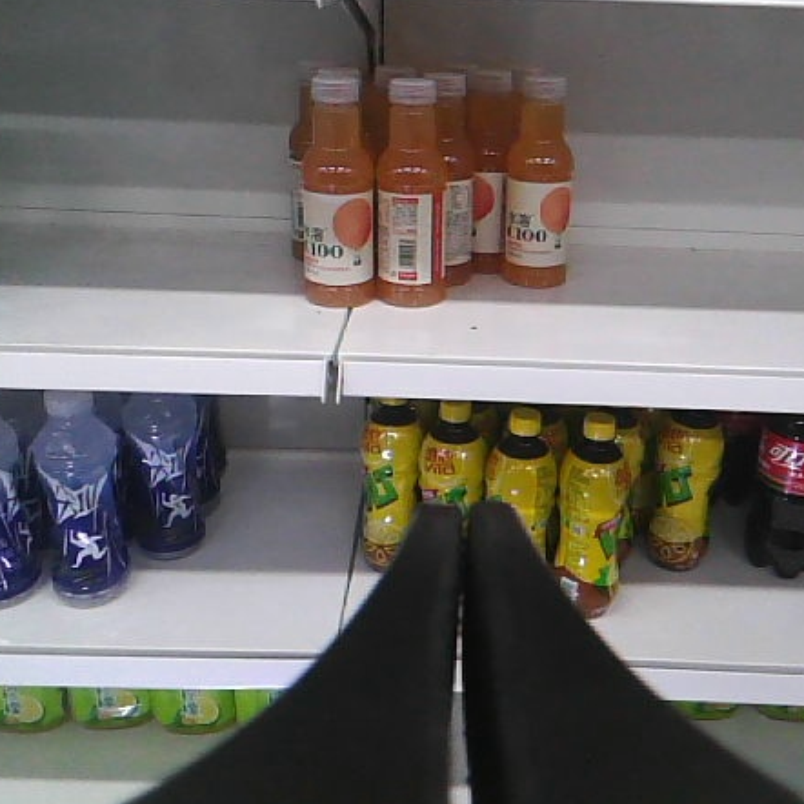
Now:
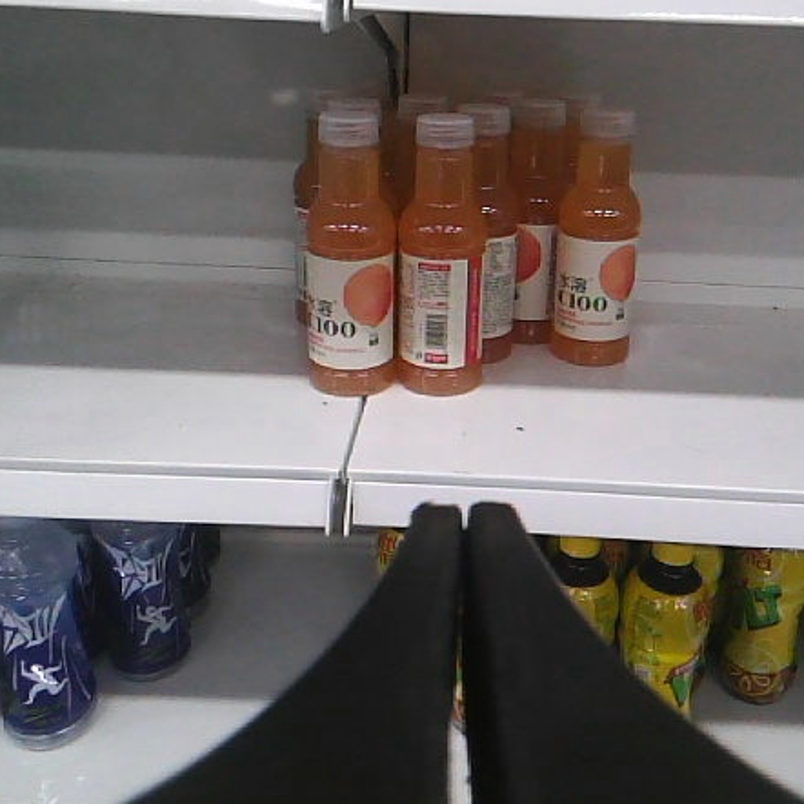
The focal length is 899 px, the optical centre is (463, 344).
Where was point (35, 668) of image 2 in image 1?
[81, 536]
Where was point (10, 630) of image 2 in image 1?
[62, 503]
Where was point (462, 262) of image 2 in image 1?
[428, 196]
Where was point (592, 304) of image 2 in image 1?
[534, 236]
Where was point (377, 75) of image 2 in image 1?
[357, 51]
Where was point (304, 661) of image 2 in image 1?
[301, 545]
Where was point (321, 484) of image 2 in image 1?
[317, 363]
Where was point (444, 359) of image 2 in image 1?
[414, 276]
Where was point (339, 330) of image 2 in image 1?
[329, 252]
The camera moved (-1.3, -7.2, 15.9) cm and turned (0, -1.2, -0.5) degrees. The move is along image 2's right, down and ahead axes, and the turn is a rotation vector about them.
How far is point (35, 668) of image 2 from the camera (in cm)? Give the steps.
Same point in image 1: (81, 536)
Lens distortion: small
Corrected for the turn = (81, 536) rotated by (0, 1.2, 0.5) degrees = (101, 531)
Shift in y = 531 - 668 = -137 px
Pixels from centre = 531 - 344 = 187 px
Depth = (focal length * move down - pixels from centre * move ahead) / shift = (899 * (-7.2) - 187 * 15.9) / (-137) = (-6472.8 - 2973.3) / (-137) = -9446.1 / (-137) = 68.9 cm
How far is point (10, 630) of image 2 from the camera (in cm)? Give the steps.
Same point in image 1: (62, 503)
Lens distortion: small
Corrected for the turn = (62, 503) rotated by (0, 1.2, 0.5) degrees = (83, 498)
Shift in y = 498 - 630 = -132 px
Pixels from centre = 498 - 344 = 154 px
Depth = (focal length * move down - pixels from centre * move ahead) / shift = (899 * (-7.2) - 154 * 15.9) / (-132) = (-6472.8 - 2448.6) / (-132) = -8921.4 / (-132) = 67.6 cm
